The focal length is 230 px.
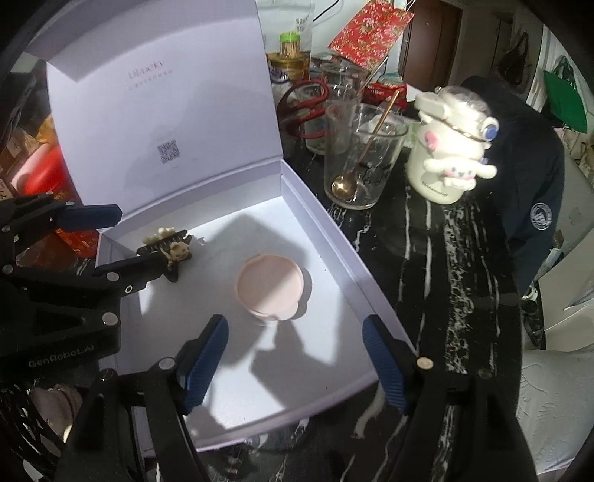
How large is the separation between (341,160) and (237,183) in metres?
0.112

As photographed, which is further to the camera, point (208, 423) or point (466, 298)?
point (466, 298)

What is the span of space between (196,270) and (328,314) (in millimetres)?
138

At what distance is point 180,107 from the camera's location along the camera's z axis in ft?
0.511

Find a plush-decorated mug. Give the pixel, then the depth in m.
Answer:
(450, 148), 0.196 m

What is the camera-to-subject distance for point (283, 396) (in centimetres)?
16.1

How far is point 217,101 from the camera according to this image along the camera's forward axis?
0.548 ft

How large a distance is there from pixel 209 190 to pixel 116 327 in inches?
7.09

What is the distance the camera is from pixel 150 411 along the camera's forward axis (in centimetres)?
4.8

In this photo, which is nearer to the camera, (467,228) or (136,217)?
(136,217)

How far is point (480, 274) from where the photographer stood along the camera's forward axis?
0.716ft

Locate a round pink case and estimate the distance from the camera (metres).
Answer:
[269, 291], 0.190 metres

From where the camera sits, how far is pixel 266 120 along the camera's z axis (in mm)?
198

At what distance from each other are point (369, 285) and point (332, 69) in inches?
16.43

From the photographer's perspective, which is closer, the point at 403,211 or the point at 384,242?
the point at 384,242

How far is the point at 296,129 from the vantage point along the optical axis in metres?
0.260

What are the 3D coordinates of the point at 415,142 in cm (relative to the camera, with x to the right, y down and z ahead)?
(16.4, -15.3, 24.9)

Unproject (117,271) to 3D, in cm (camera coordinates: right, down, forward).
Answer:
(-9.0, 0.8, 9.1)

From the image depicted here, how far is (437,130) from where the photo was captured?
0.653ft
